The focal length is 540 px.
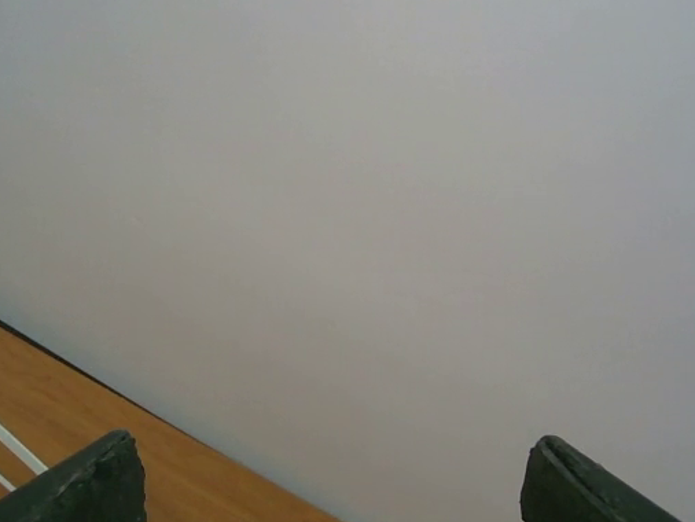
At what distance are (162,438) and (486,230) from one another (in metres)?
0.380

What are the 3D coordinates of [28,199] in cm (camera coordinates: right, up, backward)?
(-33.7, 6.5, -55.2)

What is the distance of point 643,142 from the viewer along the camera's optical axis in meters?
0.382

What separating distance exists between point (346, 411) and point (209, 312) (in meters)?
0.164

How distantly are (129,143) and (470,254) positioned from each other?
32.7 cm

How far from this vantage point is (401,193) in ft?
1.442

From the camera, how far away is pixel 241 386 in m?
0.538

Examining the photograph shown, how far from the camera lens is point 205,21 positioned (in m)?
0.445

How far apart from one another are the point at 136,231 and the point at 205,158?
0.362 feet

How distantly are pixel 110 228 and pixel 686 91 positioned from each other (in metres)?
0.500

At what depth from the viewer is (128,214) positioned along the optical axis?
20.47 inches

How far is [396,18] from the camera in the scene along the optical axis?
40.4cm

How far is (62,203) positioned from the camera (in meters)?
0.541

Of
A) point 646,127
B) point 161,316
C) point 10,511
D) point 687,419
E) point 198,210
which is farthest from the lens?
point 161,316

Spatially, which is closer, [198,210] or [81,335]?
[198,210]

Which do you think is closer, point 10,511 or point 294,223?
point 10,511

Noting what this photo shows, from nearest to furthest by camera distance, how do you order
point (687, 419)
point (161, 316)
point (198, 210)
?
point (687, 419) < point (198, 210) < point (161, 316)

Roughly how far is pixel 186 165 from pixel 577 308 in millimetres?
356

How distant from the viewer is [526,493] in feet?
0.309

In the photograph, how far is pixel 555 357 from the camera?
441 millimetres

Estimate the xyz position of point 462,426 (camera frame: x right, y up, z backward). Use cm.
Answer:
(10.2, -14.8, -48.2)

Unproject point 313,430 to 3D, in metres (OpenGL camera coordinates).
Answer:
(-0.033, -0.168, -0.527)

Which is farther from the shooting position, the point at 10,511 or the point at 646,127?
the point at 646,127
